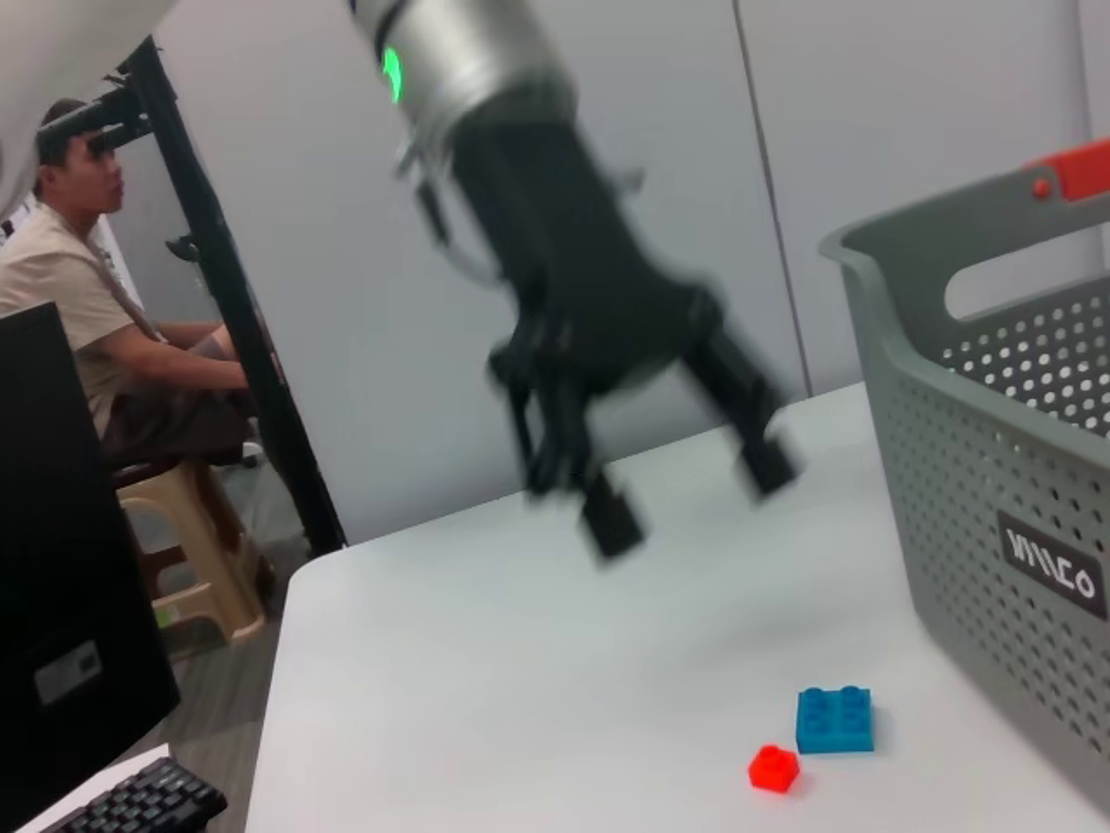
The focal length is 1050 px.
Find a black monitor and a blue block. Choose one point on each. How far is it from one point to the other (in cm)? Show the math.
Black monitor: pixel (87, 675), depth ≈ 78.9 cm
Blue block: pixel (835, 719), depth ≈ 45.5 cm
Offset across the image ≈ 47.5 cm
Depth offset = 78.9 - 45.5 = 33.4 cm
Total distance = sqrt(offset across the image^2 + depth offset^2) = sqrt(47.5^2 + 33.4^2) = 58.1 cm
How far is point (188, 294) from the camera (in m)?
3.48
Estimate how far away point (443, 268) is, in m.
0.78
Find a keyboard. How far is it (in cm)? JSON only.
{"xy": [163, 799], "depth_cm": 86.7}
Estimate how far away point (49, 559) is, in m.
0.74
